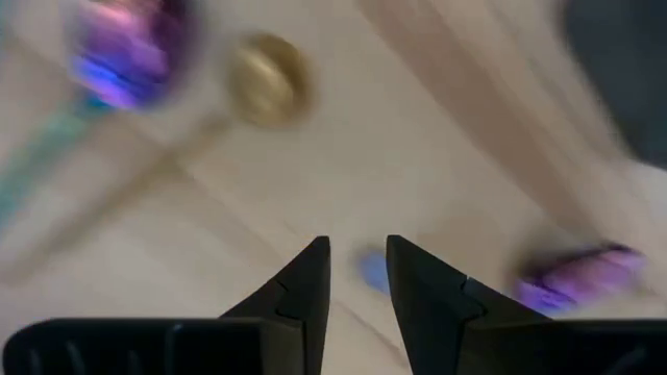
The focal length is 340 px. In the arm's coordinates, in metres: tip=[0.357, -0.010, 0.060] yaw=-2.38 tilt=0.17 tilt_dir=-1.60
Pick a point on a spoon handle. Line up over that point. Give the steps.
Spoon handle: pixel (33, 159)
Where the gripper would land: (336, 194)
Offset right in the picture: about -0.135 m
Offset up in the picture: about 0.019 m
Picture right, in the arm's axes = (cos(yaw), sin(yaw)) = (cos(-2.38), sin(-2.38)) = (-0.724, -0.690)
Picture up, in the arm's axes = (-sin(yaw), cos(yaw)) = (0.690, -0.724)
Move = offset right * picture right + offset up * picture up = -0.135 * (-0.724, -0.690) + 0.019 * (0.690, -0.724) = (0.111, 0.079) m
Target = tip + move = (0.357, -0.010) + (0.111, 0.079) = (0.468, 0.069) m
Length of the move = sqrt(0.111^2 + 0.079^2) = 0.136 m
Lined up already (within 0.02 m)? 0.136 >= 0.02, so no
